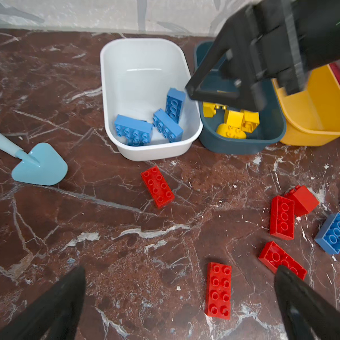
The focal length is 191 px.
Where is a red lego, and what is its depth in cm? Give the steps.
Position in the image: (217, 290)
Edges: (206, 290), (230, 291)
Apparent span = √((230 − 206)² + (291 − 290)²) = 24 px
Actual span ≈ 3.5 cm
Distance from the camera = focal length × actual span / apparent span = 191 × 3.5 / 24 = 27.9 cm
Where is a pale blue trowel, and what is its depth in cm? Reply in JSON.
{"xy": [37, 164], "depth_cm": 32.5}
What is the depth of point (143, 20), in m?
0.516
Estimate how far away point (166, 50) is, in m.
0.410
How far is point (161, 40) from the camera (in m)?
0.399
